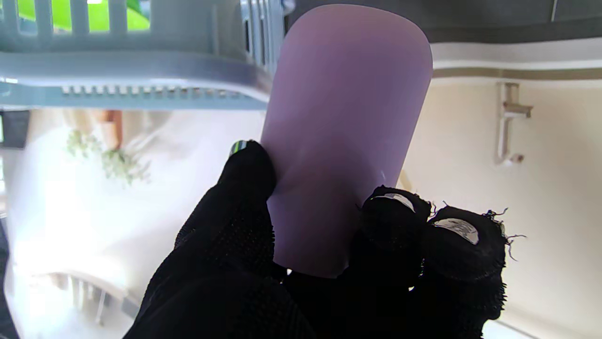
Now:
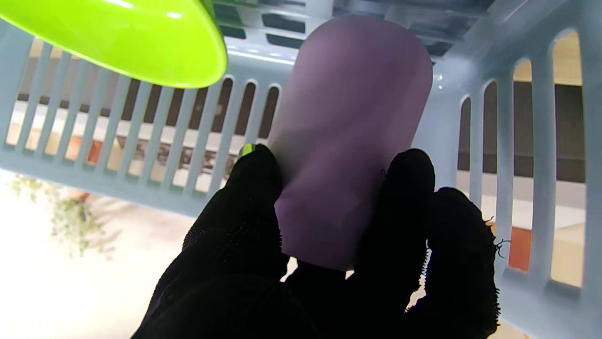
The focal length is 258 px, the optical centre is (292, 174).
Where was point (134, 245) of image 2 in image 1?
[161, 167]
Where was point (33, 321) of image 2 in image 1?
[115, 233]
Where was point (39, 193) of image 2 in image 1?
[87, 151]
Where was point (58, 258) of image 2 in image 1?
[116, 191]
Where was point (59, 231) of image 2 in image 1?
[110, 174]
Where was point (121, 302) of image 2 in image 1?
[164, 206]
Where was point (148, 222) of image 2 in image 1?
[165, 150]
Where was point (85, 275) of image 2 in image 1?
[137, 196]
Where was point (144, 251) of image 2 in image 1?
[168, 170]
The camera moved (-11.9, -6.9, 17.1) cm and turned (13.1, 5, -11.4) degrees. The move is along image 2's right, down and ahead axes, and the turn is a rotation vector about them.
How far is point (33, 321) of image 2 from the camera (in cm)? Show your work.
In image 1: (115, 233)
Lens distortion: too large to triangulate
Estimated depth ≈ 51.3 cm
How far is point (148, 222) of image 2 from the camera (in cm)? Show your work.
In image 1: (165, 150)
Lens distortion: small
With the camera's turn undone = (165, 150) rotated by (-13.1, -5, 11.4) degrees = (138, 181)
Disparity in y = 181 - 222 = -41 px
Pixels from centre = 181 - 174 = 7 px
Depth = (focal length × move down - pixels from centre × move ahead) / disparity = (258 × (-6.9) - 7 × 17.1) / (-41) = (-1780.2 - 119.7) / (-41) = -1899.9 / (-41) = 46.3 cm
